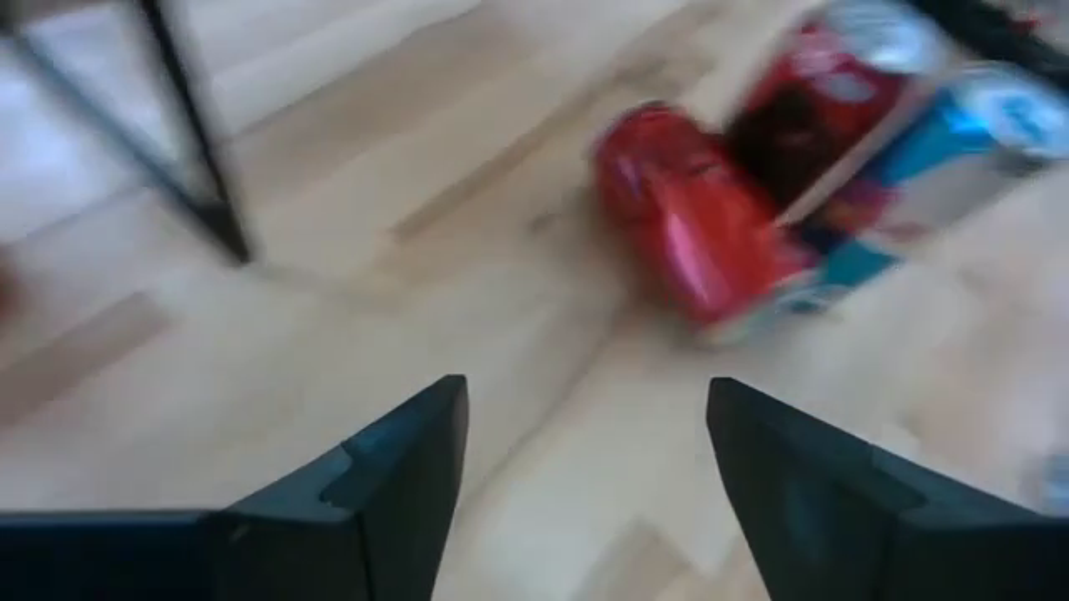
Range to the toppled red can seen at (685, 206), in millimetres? 259
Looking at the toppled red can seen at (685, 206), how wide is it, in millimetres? 62
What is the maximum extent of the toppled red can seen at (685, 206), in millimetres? 116
